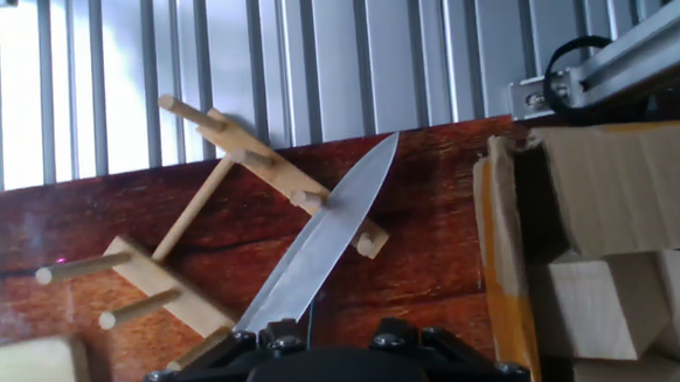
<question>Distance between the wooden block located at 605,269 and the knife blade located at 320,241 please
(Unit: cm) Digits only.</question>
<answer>17.6</answer>
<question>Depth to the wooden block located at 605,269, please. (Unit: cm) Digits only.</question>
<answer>24.8</answer>
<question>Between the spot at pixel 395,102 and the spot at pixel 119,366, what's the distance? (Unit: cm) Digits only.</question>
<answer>27.6</answer>
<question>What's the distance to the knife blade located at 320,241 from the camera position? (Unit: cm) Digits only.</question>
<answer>35.7</answer>
